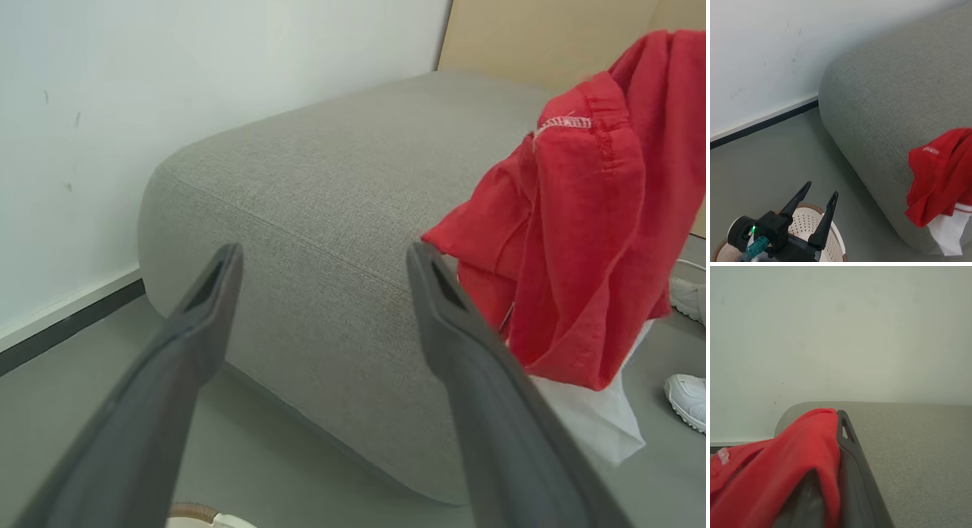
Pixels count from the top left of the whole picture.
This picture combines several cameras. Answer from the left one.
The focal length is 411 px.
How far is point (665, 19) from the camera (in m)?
0.922
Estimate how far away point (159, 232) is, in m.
0.514
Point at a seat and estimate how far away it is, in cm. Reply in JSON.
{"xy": [303, 172], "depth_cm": 49.0}
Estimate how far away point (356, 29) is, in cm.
99.1
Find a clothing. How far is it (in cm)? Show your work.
Location: (593, 206)
Edges: (543, 109), (683, 242)
Size in pixels = √((683 - 543)² + (242 - 109)²) = 193 px
Actual size ≈ 10.3 cm
Distance from the camera = focal length × actual size / size in pixels = 411 × 10.3 / 193 = 21.9 cm
